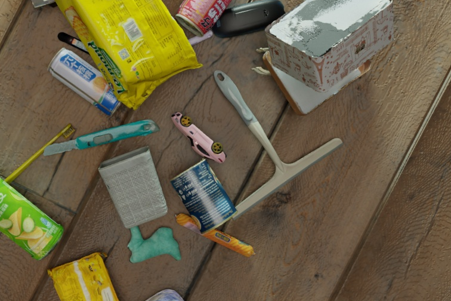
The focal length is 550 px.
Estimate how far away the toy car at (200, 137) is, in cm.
96.3
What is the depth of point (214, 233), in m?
0.981
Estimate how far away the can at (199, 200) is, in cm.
95.2
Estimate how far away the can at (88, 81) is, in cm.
94.1
